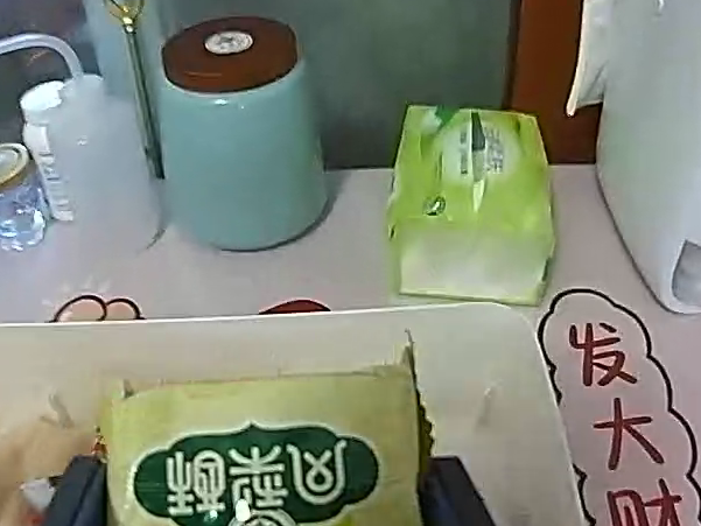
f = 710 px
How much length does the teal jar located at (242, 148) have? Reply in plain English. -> around 158 mm
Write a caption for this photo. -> A robot gripper reaches for a packet in a pale bin, with household items on the table behind.
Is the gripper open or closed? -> The gripper's jaws are open, with one on either side of a packet.
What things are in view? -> In view are a pale bin, a yellow-green packet, dark gripper jaws, a teal jar with a brown lid, a green tissue pack, a clear squeeze bottle, a small white bottle, a small glass jar and part of a white appliance.
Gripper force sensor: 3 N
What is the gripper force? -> 3 N
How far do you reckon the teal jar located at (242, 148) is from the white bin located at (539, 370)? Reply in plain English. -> Best guess: 229 mm.
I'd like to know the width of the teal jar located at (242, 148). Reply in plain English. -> That'd be about 103 mm.
